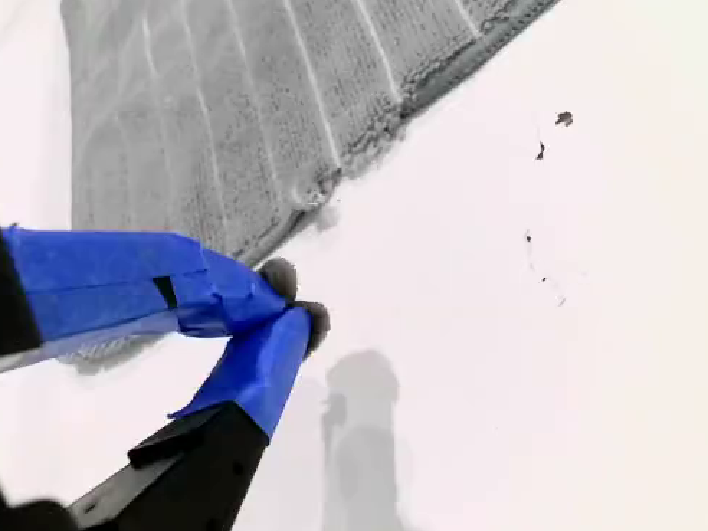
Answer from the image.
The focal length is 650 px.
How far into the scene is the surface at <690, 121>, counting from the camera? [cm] 12.3
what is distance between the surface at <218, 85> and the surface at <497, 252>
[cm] 14.8
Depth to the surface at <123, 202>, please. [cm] 26.9
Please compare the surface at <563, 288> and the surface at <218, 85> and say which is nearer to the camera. surface at <563, 288>
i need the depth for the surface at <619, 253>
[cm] 12.5
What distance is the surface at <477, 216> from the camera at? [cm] 14.9
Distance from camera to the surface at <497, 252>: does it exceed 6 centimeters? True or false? true
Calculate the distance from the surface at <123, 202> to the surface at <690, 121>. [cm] 21.6
